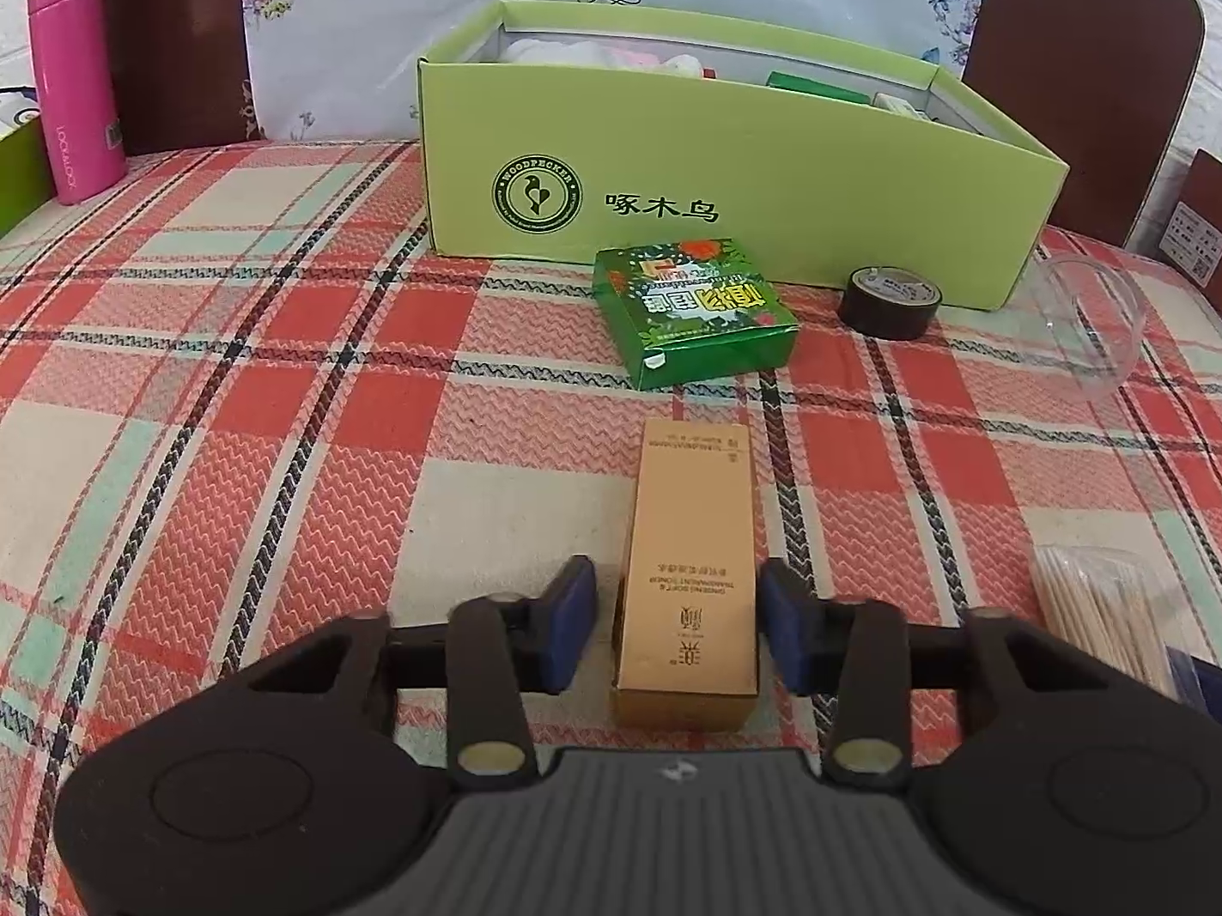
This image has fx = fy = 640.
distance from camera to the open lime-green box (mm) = 243
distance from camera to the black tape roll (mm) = 252
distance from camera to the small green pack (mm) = 221
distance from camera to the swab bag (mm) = 163
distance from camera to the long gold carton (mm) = 143
